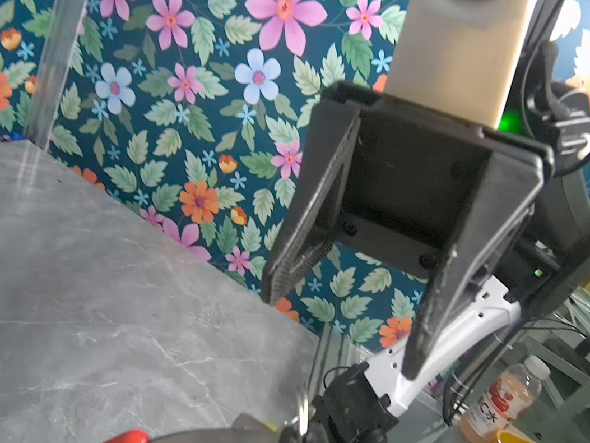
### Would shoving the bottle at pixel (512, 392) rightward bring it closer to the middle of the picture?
No.

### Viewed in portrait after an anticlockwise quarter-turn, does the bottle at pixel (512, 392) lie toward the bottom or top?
Top.

